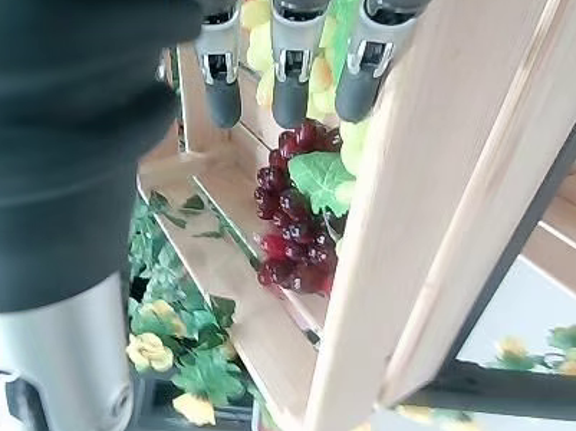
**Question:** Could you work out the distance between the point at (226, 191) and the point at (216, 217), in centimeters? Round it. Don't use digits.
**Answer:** four centimetres

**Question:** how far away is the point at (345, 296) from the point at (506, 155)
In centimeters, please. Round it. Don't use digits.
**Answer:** ten centimetres

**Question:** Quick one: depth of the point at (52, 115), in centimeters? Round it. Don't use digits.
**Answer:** five centimetres

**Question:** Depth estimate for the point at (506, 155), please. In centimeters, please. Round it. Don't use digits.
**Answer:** twenty-two centimetres

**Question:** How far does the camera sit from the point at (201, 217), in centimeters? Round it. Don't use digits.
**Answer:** fifty-eight centimetres

